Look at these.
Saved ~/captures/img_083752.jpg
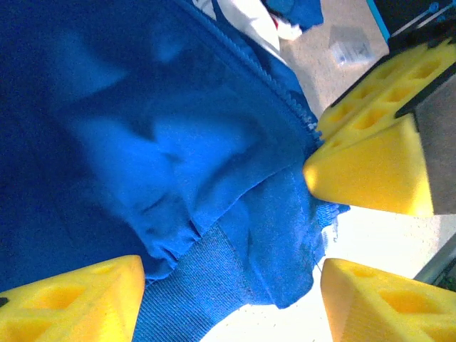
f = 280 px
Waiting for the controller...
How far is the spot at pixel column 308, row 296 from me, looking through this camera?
28.6 cm
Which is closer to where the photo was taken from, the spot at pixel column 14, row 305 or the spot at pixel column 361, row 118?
the spot at pixel column 14, row 305
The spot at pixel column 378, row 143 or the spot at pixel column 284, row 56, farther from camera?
the spot at pixel column 284, row 56
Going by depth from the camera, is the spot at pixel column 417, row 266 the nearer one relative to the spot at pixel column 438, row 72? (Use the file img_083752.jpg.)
no
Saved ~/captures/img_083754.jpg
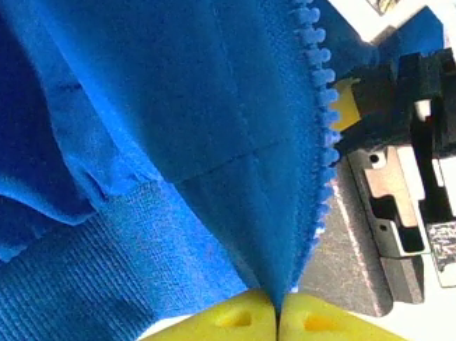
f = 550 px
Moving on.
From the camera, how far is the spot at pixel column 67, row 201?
18.6 cm
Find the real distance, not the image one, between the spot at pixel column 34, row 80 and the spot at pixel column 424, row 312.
29.0 cm
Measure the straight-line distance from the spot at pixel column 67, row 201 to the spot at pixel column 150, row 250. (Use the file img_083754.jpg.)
3.6 cm
